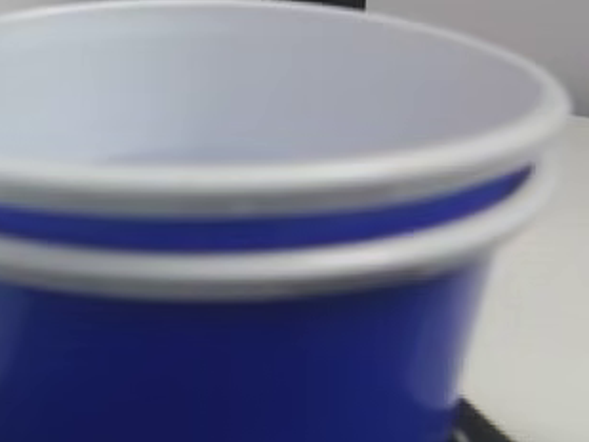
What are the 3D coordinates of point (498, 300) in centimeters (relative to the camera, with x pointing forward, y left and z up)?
(41.9, -8.6, -3.3)

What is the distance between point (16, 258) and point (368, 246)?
0.025m

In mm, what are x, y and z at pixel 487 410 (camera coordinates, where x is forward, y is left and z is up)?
(351, -67, -67)

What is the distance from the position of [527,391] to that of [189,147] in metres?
0.275

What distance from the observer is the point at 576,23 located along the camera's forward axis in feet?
2.049

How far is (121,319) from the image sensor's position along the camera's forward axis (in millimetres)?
63

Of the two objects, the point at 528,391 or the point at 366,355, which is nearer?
the point at 366,355

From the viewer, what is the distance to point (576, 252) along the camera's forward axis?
1.518 feet

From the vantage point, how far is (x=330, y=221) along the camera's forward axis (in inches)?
2.59

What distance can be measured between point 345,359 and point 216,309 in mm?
12

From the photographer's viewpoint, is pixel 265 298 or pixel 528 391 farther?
pixel 528 391

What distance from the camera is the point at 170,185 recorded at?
0.061 meters

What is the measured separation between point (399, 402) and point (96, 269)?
1.23 inches

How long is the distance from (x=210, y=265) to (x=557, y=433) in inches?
12.04

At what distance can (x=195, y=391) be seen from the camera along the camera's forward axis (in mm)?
66

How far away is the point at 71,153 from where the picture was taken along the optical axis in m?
0.113

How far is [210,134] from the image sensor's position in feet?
0.383

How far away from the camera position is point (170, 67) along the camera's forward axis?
116mm

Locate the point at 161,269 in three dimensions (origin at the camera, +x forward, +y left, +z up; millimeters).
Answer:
(61, 9, -3)
